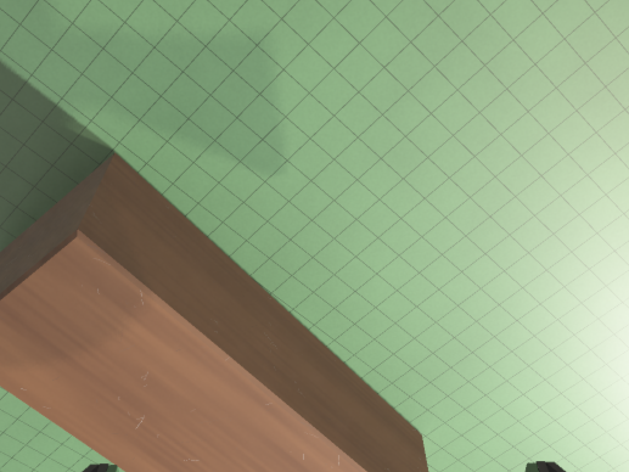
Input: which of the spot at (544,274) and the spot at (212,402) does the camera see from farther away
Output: the spot at (544,274)
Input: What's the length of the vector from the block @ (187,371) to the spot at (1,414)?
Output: about 95mm
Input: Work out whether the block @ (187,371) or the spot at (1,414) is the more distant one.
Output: the spot at (1,414)
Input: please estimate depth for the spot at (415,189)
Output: about 192mm
